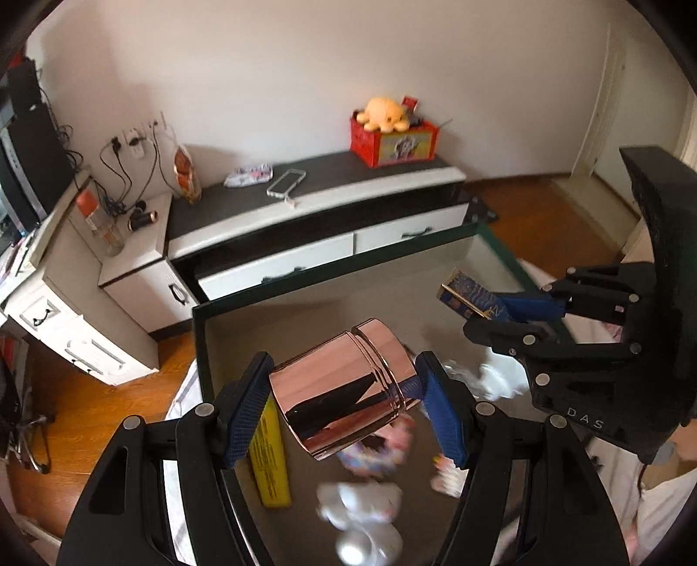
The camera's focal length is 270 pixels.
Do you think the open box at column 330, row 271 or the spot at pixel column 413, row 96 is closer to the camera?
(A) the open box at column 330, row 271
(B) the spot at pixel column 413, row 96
(A)
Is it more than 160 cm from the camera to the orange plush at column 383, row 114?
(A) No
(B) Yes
(A)
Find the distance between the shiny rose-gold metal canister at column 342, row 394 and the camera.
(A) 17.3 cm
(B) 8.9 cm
(B)
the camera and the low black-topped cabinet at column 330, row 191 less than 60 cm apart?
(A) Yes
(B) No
(B)
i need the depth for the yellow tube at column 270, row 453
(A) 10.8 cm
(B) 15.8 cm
(B)
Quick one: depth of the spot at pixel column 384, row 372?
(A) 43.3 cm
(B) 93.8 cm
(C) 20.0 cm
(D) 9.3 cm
(D)
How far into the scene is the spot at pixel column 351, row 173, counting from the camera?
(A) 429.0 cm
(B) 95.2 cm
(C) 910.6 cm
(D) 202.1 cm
(B)
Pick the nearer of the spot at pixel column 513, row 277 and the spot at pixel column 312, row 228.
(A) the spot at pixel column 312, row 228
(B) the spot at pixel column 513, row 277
(B)
